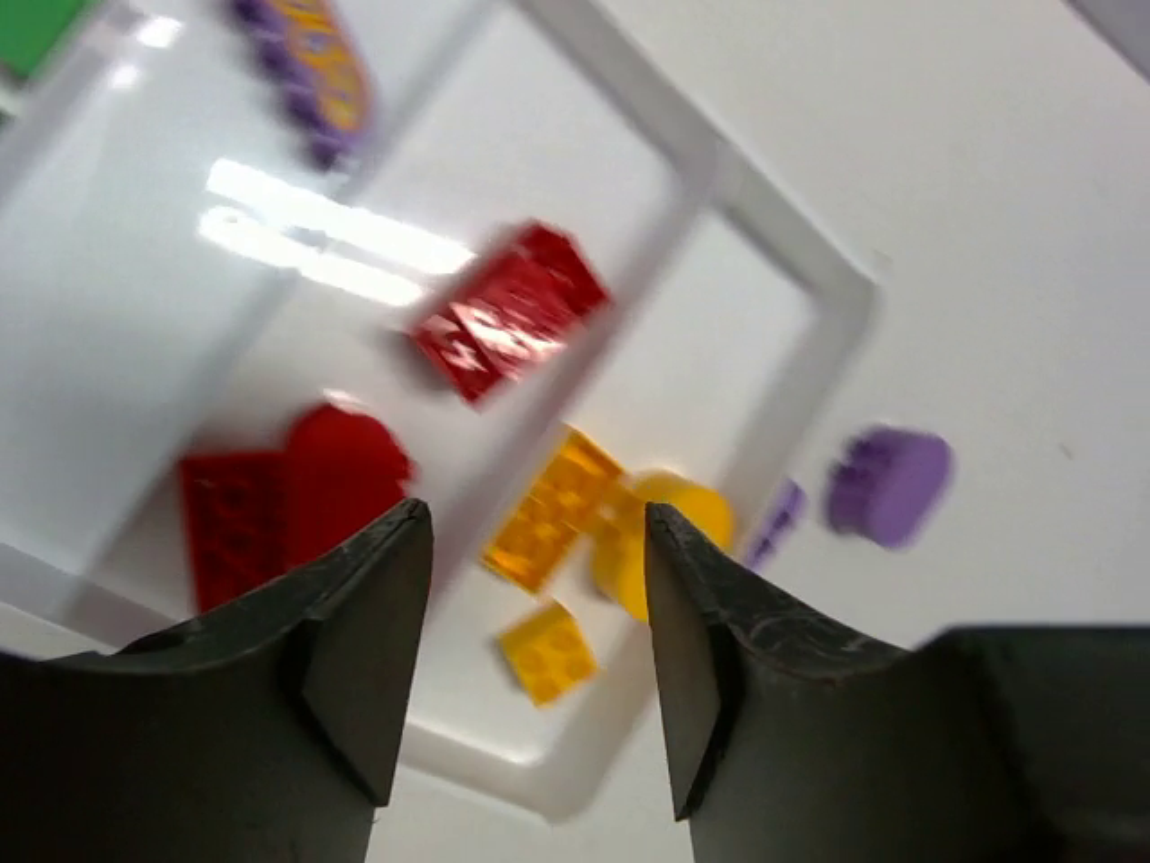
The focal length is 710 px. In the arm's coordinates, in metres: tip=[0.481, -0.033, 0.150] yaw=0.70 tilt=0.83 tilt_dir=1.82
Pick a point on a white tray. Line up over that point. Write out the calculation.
White tray: pixel (536, 117)
Spot straight below the gripper: (398, 429)
Offset right in the image ≈ 0.056 m
Offset up in the image ≈ 0.119 m
Image right, in the arm's axes = (cos(yaw), sin(yaw)) = (cos(0.70), sin(0.70)) = (0.765, 0.644)
Image up, in the arm's axes = (-sin(yaw), cos(yaw)) = (-0.644, 0.765)
Move = offset right × image right + offset up × image up = 0.056 × (0.765, 0.644) + 0.119 × (-0.644, 0.765) = (-0.034, 0.127) m
Goal = tip + move = (0.481, -0.033) + (-0.034, 0.127) = (0.447, 0.094) m
Distance to move = √((-0.034)² + 0.127²) = 0.131 m
Already lined up (within 0.02 m)? 0.131 ≥ 0.02, so no
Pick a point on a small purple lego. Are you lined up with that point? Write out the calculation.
Small purple lego: pixel (892, 477)
Spot straight below the gripper: (398, 429)
Offset right in the image ≈ 0.233 m
Offset up in the image ≈ -0.033 m
Image right, in the arm's axes = (cos(yaw), sin(yaw)) = (cos(0.70), sin(0.70)) = (0.765, 0.644)
Image up, in the arm's axes = (-sin(yaw), cos(yaw)) = (-0.644, 0.765)
Move = offset right × image right + offset up × image up = 0.233 × (0.765, 0.644) + (-0.033) × (-0.644, 0.765) = (0.199, 0.125) m
Goal = tip + move = (0.481, -0.033) + (0.199, 0.125) = (0.680, 0.092) m
Distance to move = √(0.199² + 0.125²) = 0.235 m
Lined up (within 0.02 m)? 0.235 ≥ 0.02, so no
